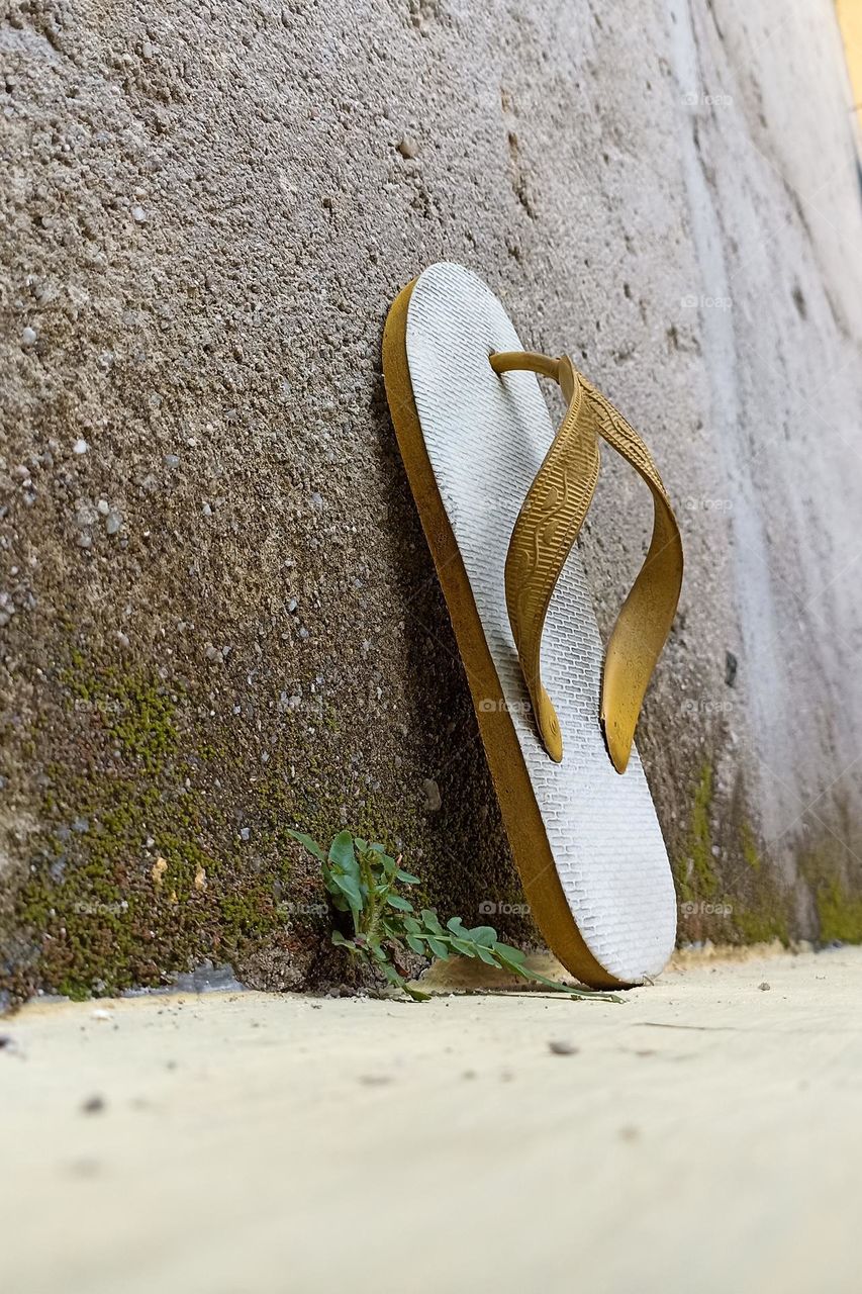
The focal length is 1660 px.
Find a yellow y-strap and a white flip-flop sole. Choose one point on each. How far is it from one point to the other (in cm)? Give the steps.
Yellow y-strap: pixel (557, 541), depth: about 55.9 cm
White flip-flop sole: pixel (480, 522), depth: about 58.3 cm
Offset across the image: about 2.6 cm
Depth offset = 58.3 - 55.9 = 2.4 cm
Straight-line distance = sqrt(offset across the image^2 + depth offset^2) = sqrt(2.6^2 + 2.4^2) = 3.5 cm
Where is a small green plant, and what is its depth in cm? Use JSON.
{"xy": [401, 922], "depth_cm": 52.8}
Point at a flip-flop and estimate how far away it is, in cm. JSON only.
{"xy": [544, 605], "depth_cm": 54.6}
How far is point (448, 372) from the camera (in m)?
0.60
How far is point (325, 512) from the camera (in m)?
0.56
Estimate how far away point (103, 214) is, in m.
0.50
